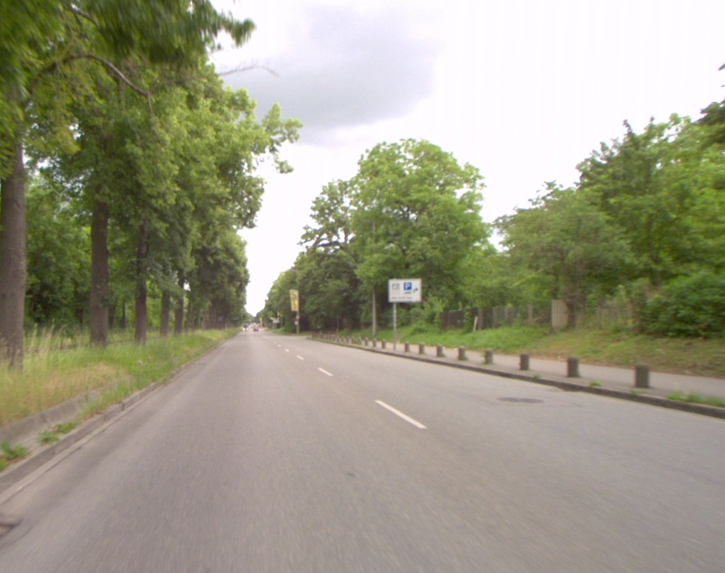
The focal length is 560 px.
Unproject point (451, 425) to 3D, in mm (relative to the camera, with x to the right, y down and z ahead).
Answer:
(1267, 2189, 9140)

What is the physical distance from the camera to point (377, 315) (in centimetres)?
5862

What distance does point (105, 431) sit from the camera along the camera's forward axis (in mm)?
8380

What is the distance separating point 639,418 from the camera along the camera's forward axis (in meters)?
10.6

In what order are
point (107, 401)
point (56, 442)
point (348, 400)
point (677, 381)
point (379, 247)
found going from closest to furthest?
point (56, 442) → point (107, 401) → point (348, 400) → point (677, 381) → point (379, 247)

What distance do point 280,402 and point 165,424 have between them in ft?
9.66

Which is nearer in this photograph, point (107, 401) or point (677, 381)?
point (107, 401)

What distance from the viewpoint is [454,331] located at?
122ft

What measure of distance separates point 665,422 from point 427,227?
37592mm

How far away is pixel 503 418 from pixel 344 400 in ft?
10.6

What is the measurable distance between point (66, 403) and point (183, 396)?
15.2 feet

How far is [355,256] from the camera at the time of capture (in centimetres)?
6782

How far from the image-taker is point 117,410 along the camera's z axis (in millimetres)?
9752

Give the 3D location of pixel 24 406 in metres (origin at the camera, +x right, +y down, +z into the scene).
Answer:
(-4.72, 1.66, 6.91)

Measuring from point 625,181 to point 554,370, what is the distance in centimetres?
1283

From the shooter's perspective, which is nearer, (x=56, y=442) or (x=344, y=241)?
(x=56, y=442)

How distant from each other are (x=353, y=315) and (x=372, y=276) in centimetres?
1905

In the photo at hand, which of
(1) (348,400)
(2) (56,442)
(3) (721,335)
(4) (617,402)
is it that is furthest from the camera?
(3) (721,335)

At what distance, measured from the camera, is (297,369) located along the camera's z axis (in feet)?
64.9

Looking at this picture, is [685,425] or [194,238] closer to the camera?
[685,425]

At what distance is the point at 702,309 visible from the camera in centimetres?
1840

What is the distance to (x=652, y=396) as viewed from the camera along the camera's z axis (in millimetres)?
12550

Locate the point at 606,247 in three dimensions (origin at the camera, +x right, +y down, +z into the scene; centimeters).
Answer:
(981, -154, 2700)
